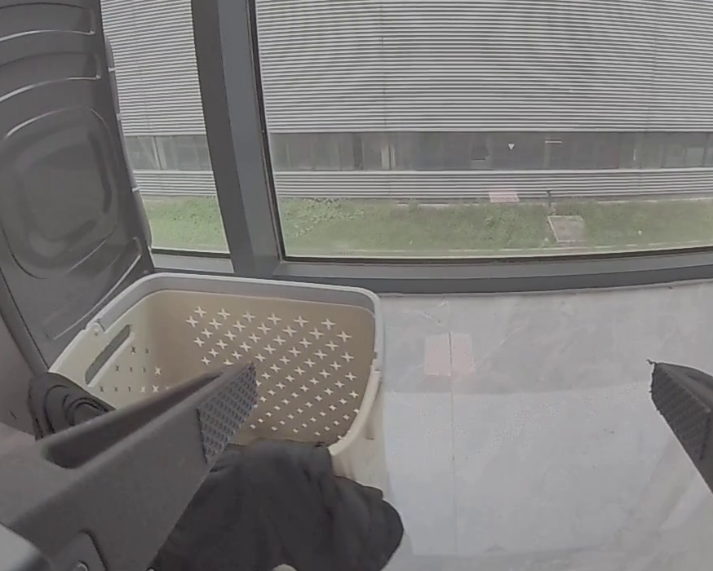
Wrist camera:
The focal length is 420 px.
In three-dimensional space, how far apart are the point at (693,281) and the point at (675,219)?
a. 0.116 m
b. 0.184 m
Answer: b
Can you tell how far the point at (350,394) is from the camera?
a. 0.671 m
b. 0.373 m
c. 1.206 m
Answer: a
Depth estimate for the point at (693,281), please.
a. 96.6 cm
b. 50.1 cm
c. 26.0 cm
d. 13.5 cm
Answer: a
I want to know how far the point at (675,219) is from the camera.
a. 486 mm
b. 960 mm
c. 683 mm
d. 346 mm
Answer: b
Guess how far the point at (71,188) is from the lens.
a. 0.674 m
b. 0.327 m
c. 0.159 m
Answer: a
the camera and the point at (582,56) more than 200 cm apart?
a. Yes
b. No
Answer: b
